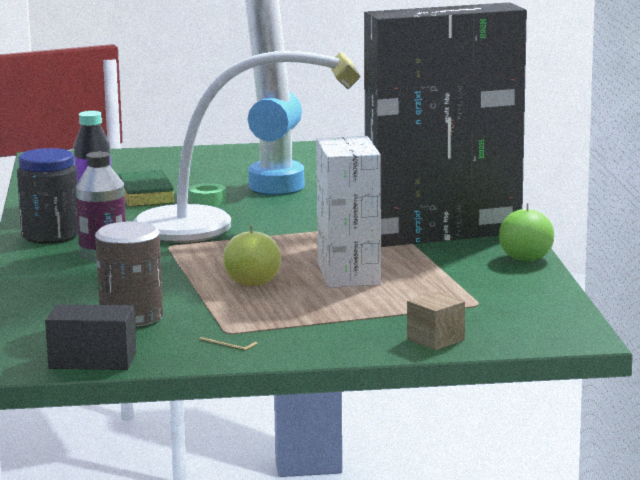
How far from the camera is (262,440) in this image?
3836 millimetres

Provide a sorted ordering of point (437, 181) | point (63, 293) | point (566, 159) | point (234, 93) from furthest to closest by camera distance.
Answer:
point (234, 93) > point (566, 159) > point (437, 181) > point (63, 293)

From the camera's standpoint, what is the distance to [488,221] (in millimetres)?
2345

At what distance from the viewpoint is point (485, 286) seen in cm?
216.3

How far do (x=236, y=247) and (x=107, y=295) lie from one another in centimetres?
19.1

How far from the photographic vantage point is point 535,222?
222.3 centimetres

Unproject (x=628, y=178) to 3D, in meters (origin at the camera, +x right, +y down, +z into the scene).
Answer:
(0.474, -0.095, 2.704)

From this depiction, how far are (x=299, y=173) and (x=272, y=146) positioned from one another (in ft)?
0.19

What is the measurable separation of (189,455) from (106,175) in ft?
5.25

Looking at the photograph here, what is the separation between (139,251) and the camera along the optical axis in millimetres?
2008

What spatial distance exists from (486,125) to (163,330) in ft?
1.79

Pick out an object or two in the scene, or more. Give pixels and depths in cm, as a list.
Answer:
- cube (436,320): 195.0 cm

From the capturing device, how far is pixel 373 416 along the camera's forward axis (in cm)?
395.3

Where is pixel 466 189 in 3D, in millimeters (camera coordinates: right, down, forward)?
(193, -67, 2323)

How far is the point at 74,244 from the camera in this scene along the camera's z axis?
2.35m

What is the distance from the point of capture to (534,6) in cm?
472.0

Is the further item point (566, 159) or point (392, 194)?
point (566, 159)

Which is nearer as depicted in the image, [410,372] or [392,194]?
[410,372]
